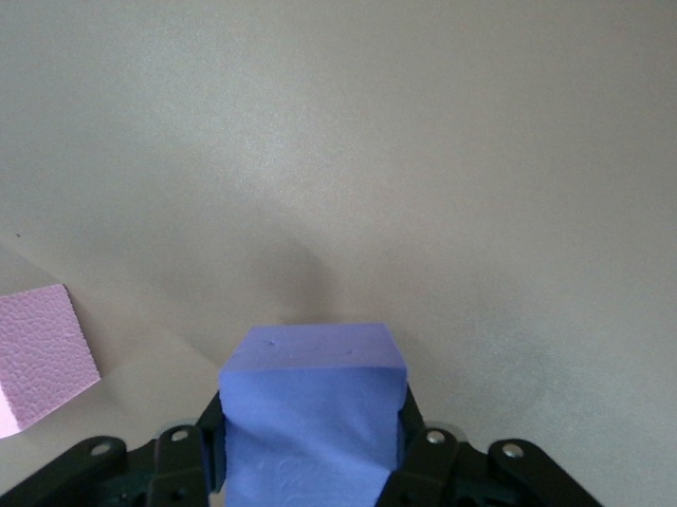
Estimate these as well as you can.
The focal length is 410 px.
What is the depth value of point <337, 472>? Roughly is fine. Answer: Point <337, 472> sits about 134 millimeters away.
For the log: distance between point <527, 331> and point <337, 472>? Roughly is fine. Answer: That's roughly 146 millimeters.
Identify whichever of point <73, 479> and point <527, 331> lies farther from the camera. Answer: Point <527, 331>.
What's the length of the vector from point <234, 112> to point <116, 32>? Roughly is fine. Answer: It's about 76 millimeters.
So how far away from us is point <234, 112> in this picture? Roughly is fine. Answer: Looks like 222 millimeters.
what is distance of point <116, 32> to the camera
Roughly is fine. Answer: I'd say 219 millimeters.
Depth reading at point <641, 235>? Roughly is fine. Answer: 225 millimeters.
